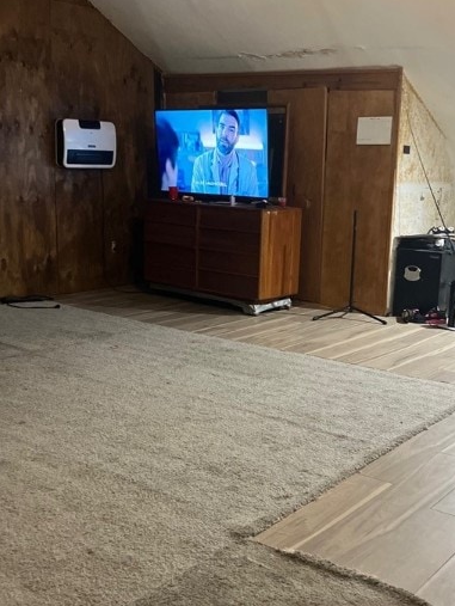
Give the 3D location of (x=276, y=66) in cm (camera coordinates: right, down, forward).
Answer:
(41, -195, 634)

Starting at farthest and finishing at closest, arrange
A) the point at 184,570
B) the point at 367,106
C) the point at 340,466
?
the point at 367,106 > the point at 340,466 > the point at 184,570

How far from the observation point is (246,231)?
19.2 feet

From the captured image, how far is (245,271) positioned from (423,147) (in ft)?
5.74

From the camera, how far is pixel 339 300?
20.4 ft

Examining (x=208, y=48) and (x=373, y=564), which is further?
(x=208, y=48)

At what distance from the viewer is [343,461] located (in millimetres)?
2983

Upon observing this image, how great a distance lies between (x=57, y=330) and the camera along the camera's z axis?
5185mm

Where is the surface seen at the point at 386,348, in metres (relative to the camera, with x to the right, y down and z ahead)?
(1.04, 0.30, 4.93)

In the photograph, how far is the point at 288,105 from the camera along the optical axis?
20.3ft

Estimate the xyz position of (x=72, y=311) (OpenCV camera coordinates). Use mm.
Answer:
(-1193, 67, 5861)

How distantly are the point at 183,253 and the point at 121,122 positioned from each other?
1452mm

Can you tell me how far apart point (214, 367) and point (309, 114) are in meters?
2.70

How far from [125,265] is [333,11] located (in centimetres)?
296

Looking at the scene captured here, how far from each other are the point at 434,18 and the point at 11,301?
3757mm

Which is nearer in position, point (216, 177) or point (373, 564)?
point (373, 564)

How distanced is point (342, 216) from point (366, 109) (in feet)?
2.75

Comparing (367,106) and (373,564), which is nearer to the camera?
(373,564)

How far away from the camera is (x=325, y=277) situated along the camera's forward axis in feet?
20.5

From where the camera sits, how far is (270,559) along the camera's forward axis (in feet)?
7.42

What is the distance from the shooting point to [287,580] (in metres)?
2.15

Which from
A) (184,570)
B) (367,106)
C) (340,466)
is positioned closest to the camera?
(184,570)

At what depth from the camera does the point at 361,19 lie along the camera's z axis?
5.40 meters
